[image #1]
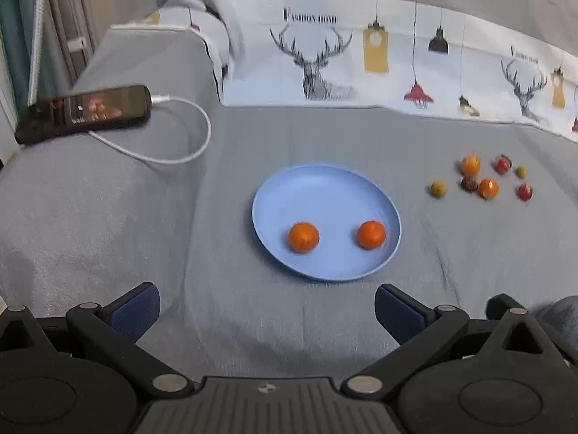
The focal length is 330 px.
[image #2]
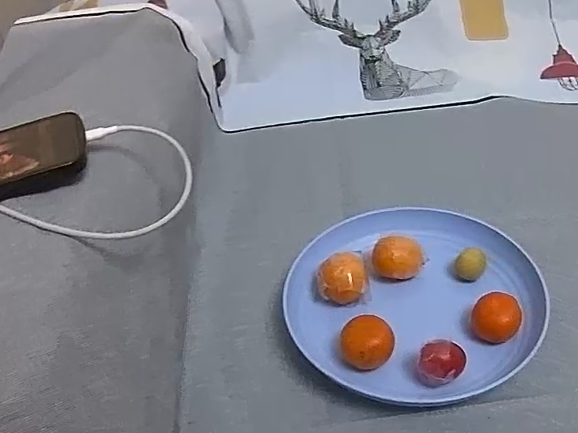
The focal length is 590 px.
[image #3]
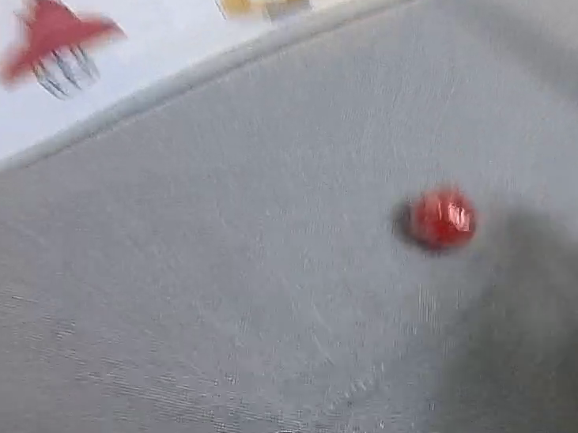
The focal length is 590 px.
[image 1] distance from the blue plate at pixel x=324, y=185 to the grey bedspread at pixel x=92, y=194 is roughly thirty-three centimetres
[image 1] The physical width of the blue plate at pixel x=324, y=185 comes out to twenty centimetres.
